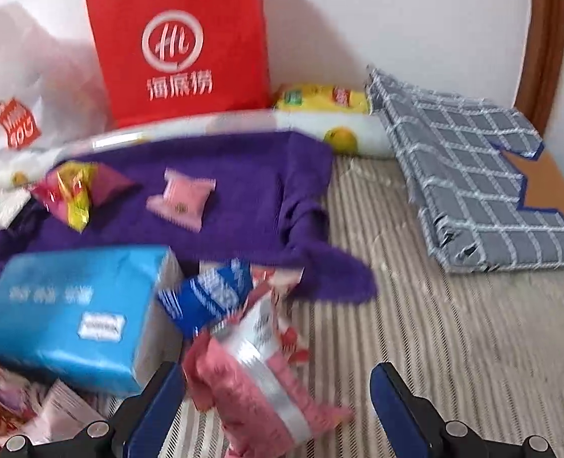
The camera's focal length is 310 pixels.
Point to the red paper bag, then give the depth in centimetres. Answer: column 181, row 36, 32.5 cm
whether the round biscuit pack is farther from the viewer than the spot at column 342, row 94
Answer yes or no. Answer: This photo doesn't show any round biscuit pack.
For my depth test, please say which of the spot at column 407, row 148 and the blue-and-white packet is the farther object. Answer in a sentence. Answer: I think the spot at column 407, row 148.
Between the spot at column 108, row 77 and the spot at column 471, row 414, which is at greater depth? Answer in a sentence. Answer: That's the spot at column 108, row 77.
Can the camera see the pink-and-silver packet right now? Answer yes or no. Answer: Yes.
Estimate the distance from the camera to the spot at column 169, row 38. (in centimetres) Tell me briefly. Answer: About 32.6 cm.
